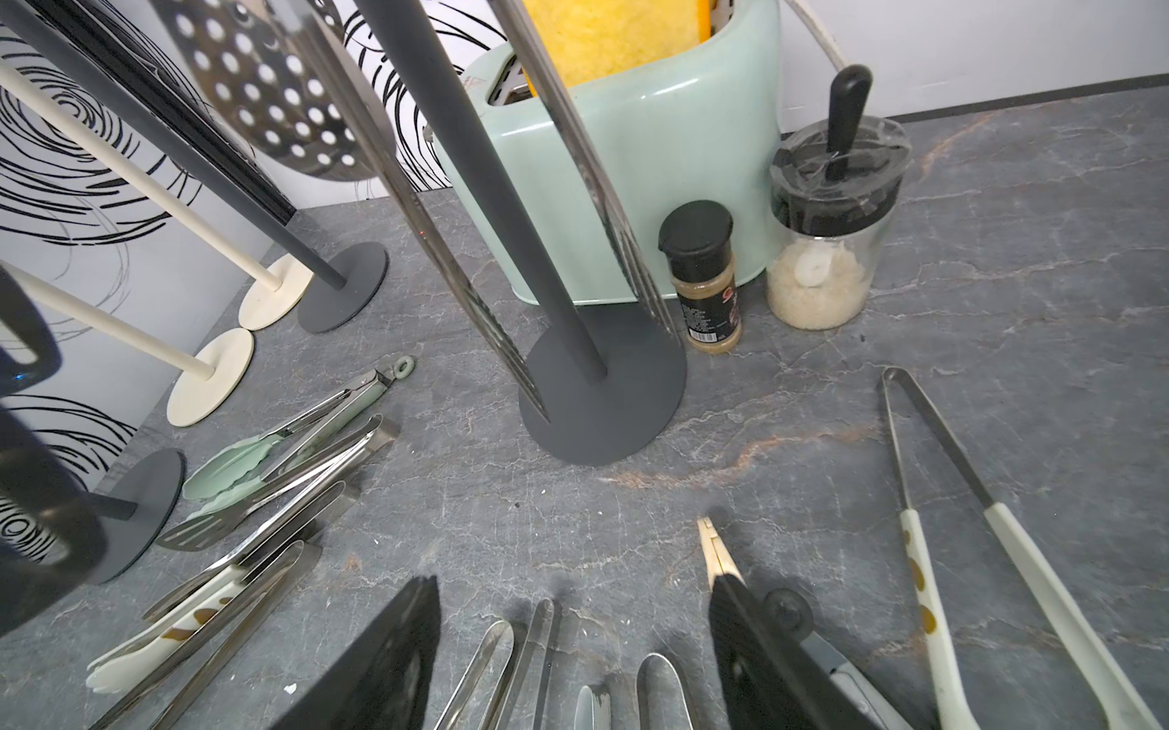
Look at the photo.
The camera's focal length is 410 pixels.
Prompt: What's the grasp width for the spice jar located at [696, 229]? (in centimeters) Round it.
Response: Around 4cm, I'd say.

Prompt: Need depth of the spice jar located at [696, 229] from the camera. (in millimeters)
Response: It's about 230mm away.

